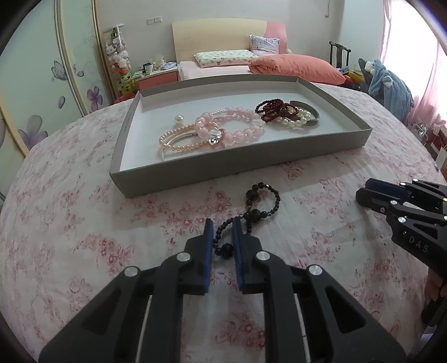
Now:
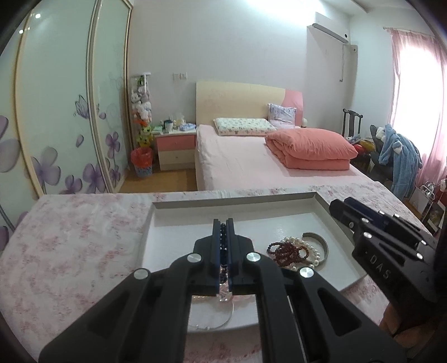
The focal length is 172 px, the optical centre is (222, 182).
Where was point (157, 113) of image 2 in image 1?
[136, 60]
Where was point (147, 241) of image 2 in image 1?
[133, 117]
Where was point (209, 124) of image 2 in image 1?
[190, 59]
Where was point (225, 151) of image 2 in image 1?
hidden
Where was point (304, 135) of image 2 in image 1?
[288, 58]
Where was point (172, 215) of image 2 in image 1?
[158, 99]
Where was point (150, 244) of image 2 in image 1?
[136, 122]
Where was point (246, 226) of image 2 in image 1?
[231, 98]
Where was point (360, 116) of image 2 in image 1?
[348, 51]
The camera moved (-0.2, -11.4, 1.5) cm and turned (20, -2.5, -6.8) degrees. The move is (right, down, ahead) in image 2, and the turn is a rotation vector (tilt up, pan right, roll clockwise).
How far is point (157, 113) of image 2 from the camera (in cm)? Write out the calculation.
Match in image 1: (136, 60)
Lens distortion: too large to triangulate
Depth by eye ≈ 191.9 cm
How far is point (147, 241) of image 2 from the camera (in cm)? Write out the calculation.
Match in image 1: (133, 117)
Lens distortion: too large to triangulate
Depth by eye ≈ 22.1 cm
